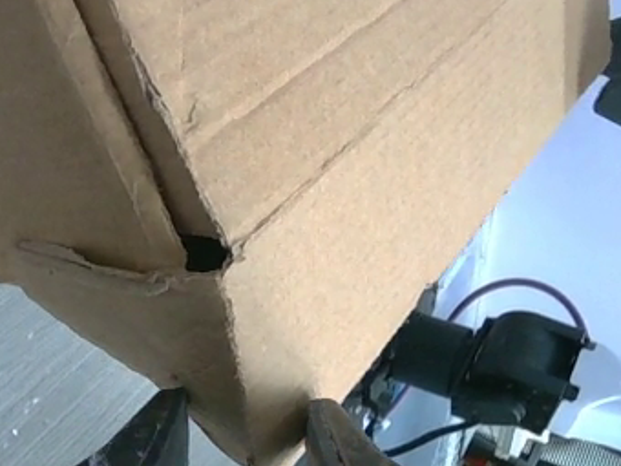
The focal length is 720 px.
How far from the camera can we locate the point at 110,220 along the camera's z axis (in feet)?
0.363

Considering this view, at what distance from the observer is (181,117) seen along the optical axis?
10.1 cm

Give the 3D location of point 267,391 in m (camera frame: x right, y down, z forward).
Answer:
(-0.008, 0.029, 0.128)

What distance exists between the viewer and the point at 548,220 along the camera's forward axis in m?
0.844

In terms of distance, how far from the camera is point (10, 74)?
0.339 ft

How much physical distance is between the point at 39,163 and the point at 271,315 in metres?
0.046

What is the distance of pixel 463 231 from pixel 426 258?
0.082 feet

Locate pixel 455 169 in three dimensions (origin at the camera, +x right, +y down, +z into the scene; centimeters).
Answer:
(3.6, -1.6, 18.6)

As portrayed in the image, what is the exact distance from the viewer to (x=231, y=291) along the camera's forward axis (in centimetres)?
11.1

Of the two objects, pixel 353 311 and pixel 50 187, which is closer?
pixel 50 187

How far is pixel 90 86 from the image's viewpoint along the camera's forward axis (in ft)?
0.318

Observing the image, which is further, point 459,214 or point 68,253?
point 459,214

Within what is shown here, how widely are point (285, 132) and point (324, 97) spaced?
13mm

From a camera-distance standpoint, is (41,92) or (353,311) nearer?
(41,92)

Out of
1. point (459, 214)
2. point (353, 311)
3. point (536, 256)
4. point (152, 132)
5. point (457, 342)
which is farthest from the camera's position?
point (536, 256)

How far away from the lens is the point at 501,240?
885mm

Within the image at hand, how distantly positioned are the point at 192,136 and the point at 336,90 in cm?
3.9

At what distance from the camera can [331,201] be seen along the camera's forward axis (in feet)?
0.440

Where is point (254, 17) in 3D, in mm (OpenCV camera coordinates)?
(-9, -33, 113)

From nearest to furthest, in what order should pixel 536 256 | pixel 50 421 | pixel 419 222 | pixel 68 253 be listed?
pixel 68 253, pixel 419 222, pixel 50 421, pixel 536 256

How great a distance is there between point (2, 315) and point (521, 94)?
17.7 cm

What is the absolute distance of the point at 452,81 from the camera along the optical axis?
0.178 meters

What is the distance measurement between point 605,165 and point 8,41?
76.9 cm
